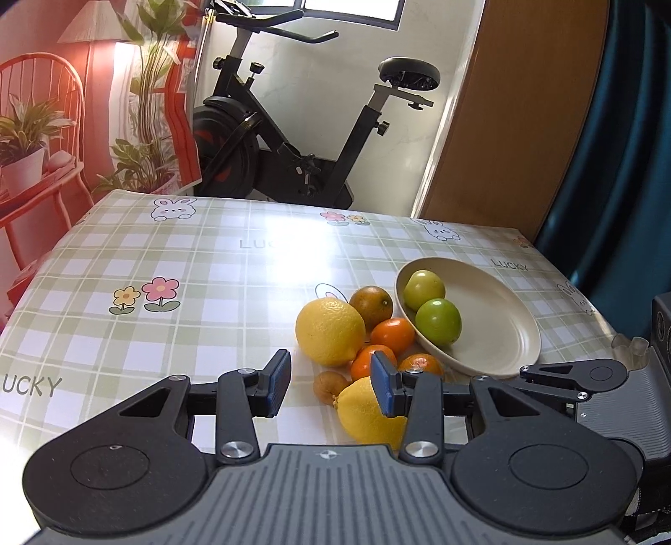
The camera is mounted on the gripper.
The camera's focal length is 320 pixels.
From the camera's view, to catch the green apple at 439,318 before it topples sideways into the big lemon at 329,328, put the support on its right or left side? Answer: left
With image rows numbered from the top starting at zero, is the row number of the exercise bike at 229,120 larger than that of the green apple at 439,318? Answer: no
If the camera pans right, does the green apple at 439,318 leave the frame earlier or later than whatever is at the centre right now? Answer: later
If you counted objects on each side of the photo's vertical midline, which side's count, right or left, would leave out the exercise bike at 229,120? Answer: right
